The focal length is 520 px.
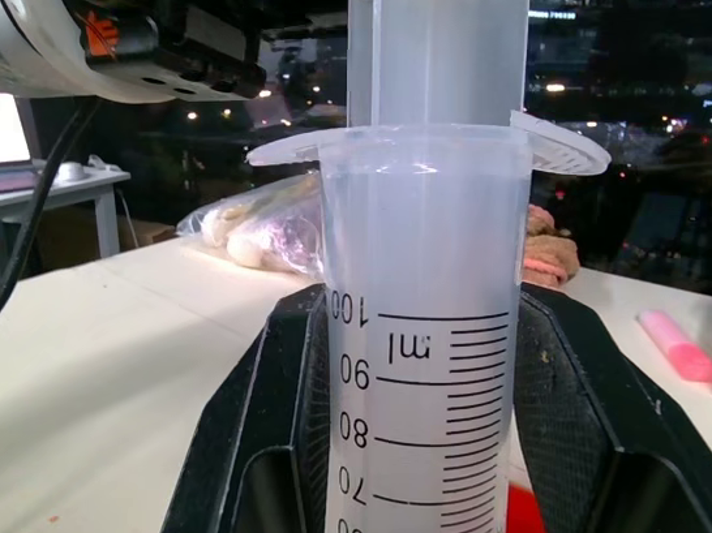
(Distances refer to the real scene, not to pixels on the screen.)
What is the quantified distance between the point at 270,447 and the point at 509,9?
2.81 inches

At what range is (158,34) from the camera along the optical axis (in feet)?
0.389

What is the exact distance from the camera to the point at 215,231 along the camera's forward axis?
0.673m

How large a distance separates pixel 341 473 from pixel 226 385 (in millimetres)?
31

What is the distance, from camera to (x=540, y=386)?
0.077 meters

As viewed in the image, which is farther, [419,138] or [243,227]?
[243,227]

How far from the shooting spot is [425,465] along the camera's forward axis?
0.081 m

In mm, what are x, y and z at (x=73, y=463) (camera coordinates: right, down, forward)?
(-181, 126, 321)

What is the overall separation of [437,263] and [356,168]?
19 millimetres

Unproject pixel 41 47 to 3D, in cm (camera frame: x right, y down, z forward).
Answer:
(-8.4, -5.9, 13.6)

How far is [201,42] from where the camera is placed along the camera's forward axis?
0.420 feet

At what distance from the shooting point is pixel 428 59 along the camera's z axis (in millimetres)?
79

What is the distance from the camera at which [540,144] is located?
0.276 feet

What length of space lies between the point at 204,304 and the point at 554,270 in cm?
38.2

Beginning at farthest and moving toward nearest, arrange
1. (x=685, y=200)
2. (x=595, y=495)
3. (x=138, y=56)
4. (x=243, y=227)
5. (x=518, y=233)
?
(x=685, y=200), (x=243, y=227), (x=138, y=56), (x=518, y=233), (x=595, y=495)

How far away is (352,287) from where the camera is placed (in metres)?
0.082

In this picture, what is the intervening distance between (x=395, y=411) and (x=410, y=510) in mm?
17

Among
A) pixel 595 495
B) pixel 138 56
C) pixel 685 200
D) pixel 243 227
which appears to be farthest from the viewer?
pixel 685 200

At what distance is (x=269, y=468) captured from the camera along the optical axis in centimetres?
6.0

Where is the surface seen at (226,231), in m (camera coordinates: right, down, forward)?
(-0.170, -0.046, 0.671)

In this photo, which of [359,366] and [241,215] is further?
[241,215]

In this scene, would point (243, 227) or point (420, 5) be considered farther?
point (243, 227)
